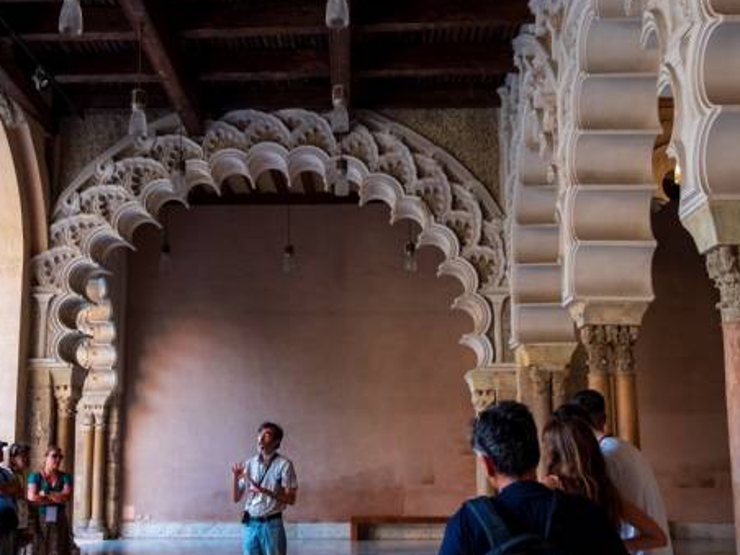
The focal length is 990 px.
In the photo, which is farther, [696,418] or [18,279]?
[696,418]

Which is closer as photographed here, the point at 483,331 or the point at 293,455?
the point at 483,331

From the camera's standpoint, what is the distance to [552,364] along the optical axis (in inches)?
377

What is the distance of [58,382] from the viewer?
10.1m

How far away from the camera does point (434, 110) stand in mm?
10654

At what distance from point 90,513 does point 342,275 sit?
4.96m

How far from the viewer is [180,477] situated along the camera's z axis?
46.6ft

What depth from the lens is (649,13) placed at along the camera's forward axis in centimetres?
499

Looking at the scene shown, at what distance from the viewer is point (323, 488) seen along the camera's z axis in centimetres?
1414

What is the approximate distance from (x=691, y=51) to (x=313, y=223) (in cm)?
1073

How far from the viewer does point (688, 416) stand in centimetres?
1376

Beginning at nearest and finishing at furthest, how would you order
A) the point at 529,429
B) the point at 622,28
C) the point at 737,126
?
the point at 529,429 → the point at 737,126 → the point at 622,28

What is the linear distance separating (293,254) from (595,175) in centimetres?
839

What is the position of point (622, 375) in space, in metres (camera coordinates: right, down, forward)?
(1.81, 0.71, 7.24)

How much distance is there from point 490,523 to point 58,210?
30.3 feet

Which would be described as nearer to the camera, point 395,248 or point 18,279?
point 18,279

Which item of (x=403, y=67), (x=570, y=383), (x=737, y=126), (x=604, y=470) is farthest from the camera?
(x=570, y=383)

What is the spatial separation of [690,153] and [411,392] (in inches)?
402

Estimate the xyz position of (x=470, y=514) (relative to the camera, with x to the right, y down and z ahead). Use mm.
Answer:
(206, 488, 2045)

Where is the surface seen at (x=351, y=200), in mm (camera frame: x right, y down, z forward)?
(-290, -1157, 14990)

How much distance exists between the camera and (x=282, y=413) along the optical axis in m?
14.4

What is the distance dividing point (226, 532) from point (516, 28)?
838cm

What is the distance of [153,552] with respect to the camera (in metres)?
11.4
